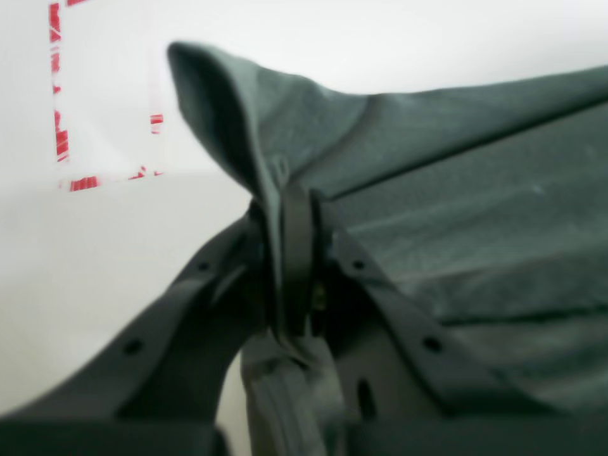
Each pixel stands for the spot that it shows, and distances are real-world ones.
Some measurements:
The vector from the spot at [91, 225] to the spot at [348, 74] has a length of 8.2 inches.
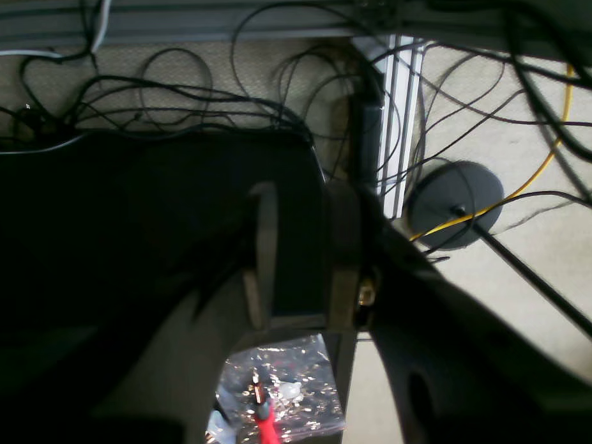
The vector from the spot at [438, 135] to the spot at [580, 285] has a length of 27.6 inches.
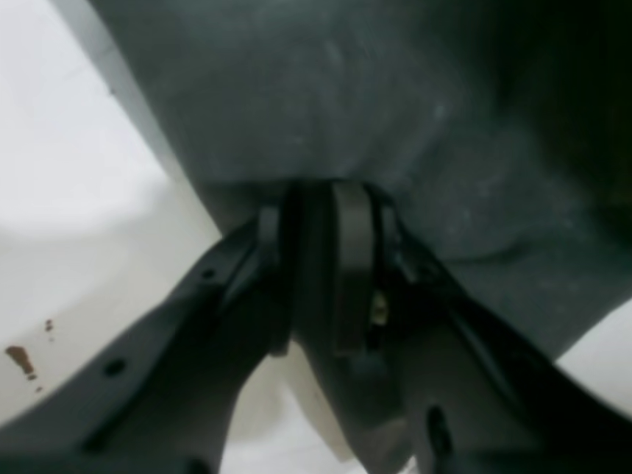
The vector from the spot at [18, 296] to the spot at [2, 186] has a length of 1.1 inches.
